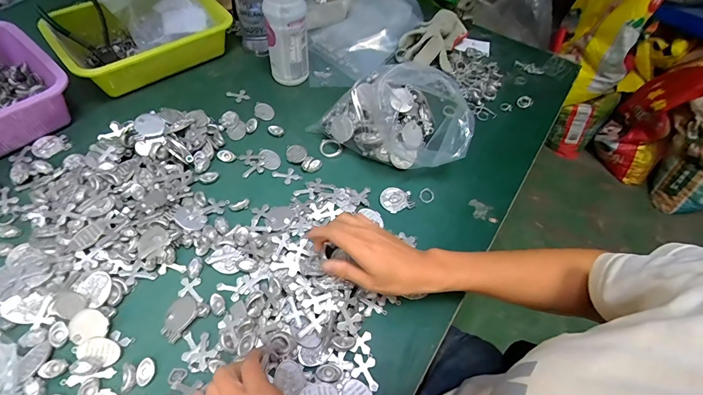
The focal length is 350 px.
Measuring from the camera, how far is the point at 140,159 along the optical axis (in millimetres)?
491

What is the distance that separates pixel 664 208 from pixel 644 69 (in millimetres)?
583

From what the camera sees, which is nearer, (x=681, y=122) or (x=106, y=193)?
(x=106, y=193)

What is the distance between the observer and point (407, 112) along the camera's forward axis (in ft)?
1.748

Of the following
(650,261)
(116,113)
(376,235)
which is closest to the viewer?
(650,261)

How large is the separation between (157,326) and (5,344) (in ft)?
0.454

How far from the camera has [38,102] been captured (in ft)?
1.596

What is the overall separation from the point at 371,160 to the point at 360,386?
1.027ft

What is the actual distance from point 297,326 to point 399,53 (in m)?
0.562

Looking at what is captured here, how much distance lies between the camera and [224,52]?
65.4 cm

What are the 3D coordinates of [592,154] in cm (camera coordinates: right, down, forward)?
(110.9, -19.7, 159.2)

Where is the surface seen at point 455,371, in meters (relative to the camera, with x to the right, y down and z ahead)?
(0.142, 0.239, 0.475)

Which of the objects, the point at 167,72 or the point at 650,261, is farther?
the point at 167,72

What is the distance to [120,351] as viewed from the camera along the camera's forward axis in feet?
1.207

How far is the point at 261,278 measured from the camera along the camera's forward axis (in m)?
0.423

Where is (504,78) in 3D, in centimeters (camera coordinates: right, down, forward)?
(30.2, -23.5, 68.4)

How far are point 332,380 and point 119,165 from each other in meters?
0.401

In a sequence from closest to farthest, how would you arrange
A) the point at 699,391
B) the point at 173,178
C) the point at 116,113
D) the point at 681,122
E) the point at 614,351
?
the point at 699,391, the point at 614,351, the point at 173,178, the point at 116,113, the point at 681,122

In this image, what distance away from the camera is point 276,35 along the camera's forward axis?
0.550 metres

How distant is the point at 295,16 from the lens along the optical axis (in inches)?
20.83

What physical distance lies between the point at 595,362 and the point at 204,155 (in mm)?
507

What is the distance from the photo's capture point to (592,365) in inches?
8.71

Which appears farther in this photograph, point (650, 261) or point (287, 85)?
point (287, 85)
